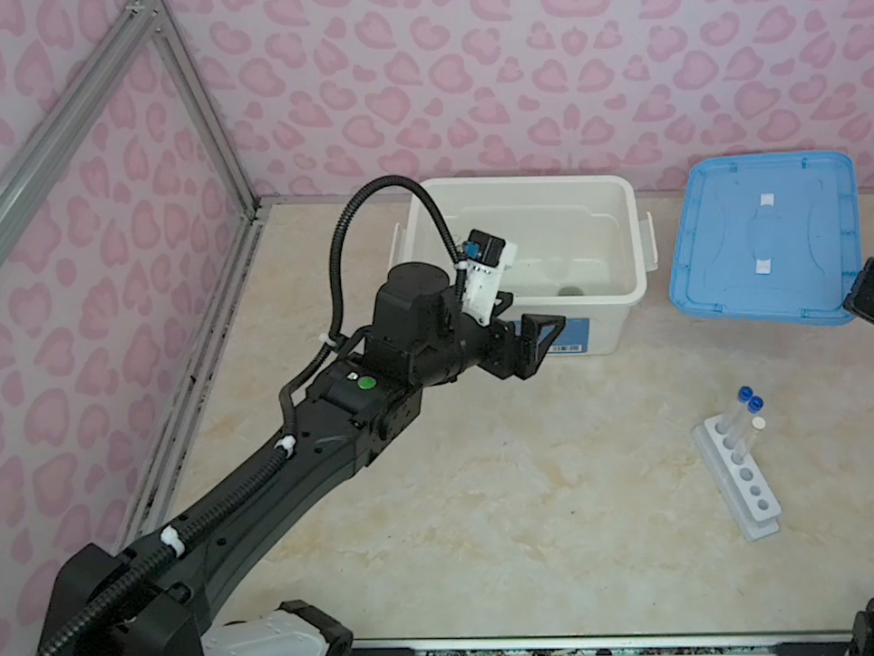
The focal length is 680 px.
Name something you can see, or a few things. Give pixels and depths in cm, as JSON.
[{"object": "white test tube rack", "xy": [759, 513], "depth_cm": 82.7}]
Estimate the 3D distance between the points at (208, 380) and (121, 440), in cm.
13.5
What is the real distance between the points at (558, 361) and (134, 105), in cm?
70.2
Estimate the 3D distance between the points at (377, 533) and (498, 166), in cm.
63.4
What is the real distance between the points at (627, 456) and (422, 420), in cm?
28.8
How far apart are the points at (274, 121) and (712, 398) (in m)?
0.83
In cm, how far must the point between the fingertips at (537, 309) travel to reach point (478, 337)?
11.6
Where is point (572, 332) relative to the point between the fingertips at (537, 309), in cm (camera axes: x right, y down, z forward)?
4.9, 4.4, 16.0
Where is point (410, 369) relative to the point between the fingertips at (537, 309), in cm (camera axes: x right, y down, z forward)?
-11.4, 3.9, -17.8
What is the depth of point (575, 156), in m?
1.20
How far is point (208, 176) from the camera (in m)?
1.16
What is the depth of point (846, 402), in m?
0.97
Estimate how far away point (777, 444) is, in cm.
93.0
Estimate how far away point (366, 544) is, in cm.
84.9
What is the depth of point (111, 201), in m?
0.90
